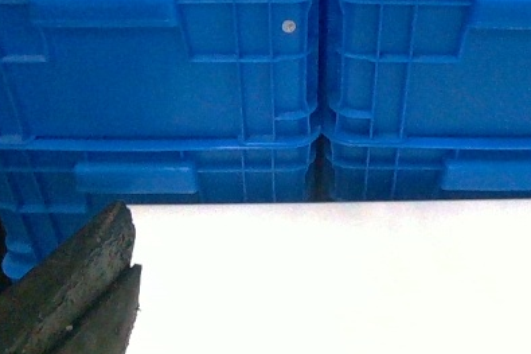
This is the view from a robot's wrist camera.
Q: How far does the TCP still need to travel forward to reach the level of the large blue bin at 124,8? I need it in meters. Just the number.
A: 0.288
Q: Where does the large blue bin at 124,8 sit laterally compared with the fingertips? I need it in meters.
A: 0.142 to the left
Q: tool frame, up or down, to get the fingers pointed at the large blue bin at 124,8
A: down
